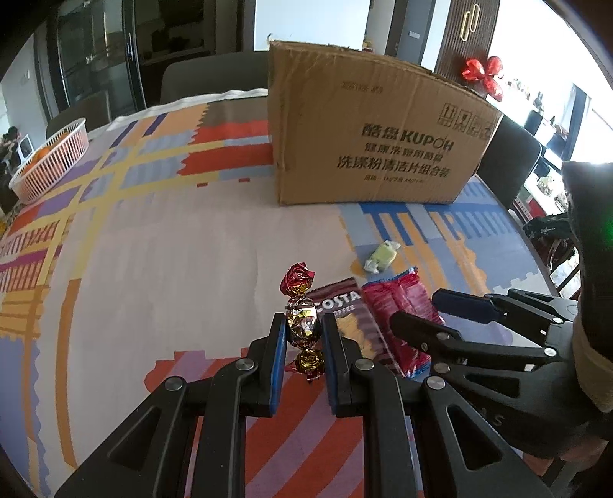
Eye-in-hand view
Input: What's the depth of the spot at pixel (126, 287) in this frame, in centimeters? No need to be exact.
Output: 17 cm
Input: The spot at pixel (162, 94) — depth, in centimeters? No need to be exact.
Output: 49 cm
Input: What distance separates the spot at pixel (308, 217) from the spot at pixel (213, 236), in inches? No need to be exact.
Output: 4 in
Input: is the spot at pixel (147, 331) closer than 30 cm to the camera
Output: Yes
